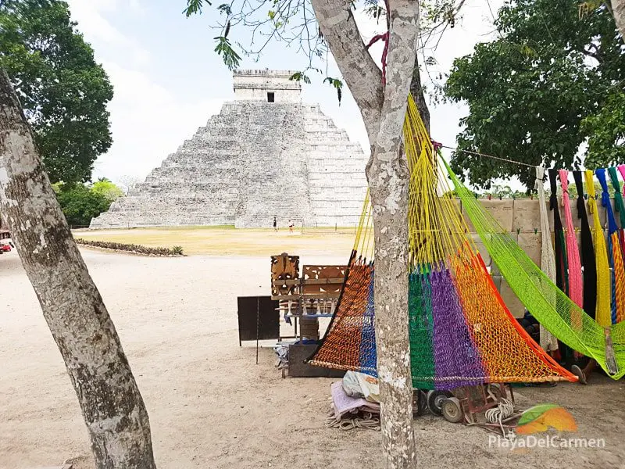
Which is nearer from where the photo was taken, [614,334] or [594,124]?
[614,334]

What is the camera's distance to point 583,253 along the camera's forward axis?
305 centimetres

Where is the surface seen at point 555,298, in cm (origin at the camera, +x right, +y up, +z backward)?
(146, -38, -267)

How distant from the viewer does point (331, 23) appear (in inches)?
63.6

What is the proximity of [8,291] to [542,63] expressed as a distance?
26.9 feet

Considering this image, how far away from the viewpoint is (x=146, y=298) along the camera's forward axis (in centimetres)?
637

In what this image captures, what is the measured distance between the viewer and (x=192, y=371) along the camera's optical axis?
11.6 feet

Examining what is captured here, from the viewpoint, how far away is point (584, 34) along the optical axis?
5.05 m

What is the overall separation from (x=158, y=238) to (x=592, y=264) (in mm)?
15768

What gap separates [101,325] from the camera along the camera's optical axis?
159 cm

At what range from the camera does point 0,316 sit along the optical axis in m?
5.41

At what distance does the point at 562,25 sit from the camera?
5184mm

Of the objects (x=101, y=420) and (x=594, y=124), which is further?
(x=594, y=124)

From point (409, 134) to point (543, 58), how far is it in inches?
154

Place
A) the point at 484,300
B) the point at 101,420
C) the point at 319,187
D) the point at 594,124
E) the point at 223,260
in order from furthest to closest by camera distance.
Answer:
the point at 319,187, the point at 223,260, the point at 594,124, the point at 484,300, the point at 101,420

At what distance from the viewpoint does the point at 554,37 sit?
5.25m

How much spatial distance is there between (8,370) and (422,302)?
338 cm

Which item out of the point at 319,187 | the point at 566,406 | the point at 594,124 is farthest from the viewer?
the point at 319,187

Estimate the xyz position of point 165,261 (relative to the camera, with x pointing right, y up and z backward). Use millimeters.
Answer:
(-3353, -614, -10164)

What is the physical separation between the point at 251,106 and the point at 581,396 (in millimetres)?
30456

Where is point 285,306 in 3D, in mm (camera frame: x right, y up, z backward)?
(-216, -580, -3582)

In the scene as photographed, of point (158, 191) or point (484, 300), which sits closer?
point (484, 300)

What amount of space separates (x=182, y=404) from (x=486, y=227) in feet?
7.31
